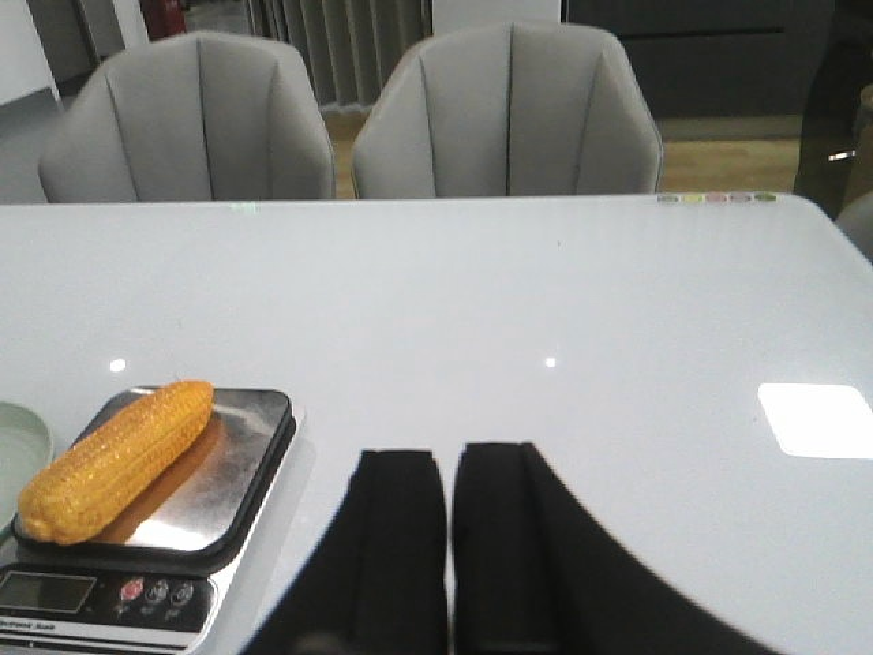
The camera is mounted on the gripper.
What is the distance between the scale at (143, 587) and the plate at (25, 437), measured point to point (millimetres)? Just the number. Answer: 204
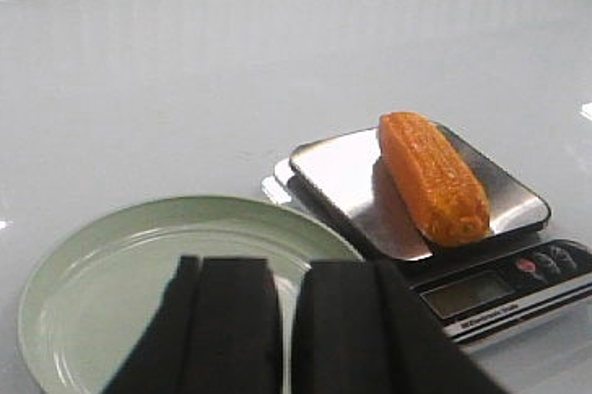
What is the distance between the scale at (491, 287) and the corn at (441, 189), measured point to point (millimetres)? Just the number. Answer: 67
